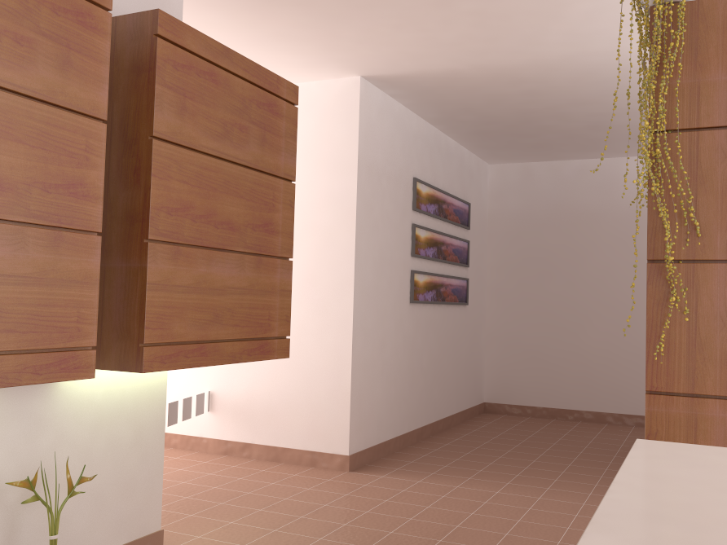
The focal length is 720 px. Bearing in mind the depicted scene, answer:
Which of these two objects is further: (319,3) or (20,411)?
(319,3)

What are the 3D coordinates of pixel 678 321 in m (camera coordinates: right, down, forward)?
(0.95, 0.15, 2.15)

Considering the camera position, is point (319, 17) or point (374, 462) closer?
point (319, 17)

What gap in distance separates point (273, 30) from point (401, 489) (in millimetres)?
2633

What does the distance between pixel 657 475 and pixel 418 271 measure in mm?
4445

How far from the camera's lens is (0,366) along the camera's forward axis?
1884 millimetres

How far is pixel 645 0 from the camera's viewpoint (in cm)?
223

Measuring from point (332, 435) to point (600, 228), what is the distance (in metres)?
3.62

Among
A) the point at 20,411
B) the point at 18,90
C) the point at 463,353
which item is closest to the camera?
the point at 18,90

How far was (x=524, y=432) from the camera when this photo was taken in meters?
6.05

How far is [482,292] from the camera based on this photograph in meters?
7.13

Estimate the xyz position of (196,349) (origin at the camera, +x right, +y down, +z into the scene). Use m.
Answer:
(-0.60, 0.27, 2.59)

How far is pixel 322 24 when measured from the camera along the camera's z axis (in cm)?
378

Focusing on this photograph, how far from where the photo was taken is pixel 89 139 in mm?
2141

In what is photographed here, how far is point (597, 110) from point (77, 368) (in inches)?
167

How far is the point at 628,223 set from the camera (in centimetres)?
670

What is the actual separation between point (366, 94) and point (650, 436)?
10.3 feet

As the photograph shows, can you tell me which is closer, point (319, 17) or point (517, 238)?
point (319, 17)

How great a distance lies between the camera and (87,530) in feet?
8.62

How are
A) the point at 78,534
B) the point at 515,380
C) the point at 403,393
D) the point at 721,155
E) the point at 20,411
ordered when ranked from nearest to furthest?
the point at 721,155, the point at 20,411, the point at 78,534, the point at 403,393, the point at 515,380

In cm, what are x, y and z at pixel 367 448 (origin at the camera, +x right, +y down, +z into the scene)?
(2, 115, 474)

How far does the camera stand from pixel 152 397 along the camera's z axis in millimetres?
2922

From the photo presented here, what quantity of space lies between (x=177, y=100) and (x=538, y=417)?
5397mm
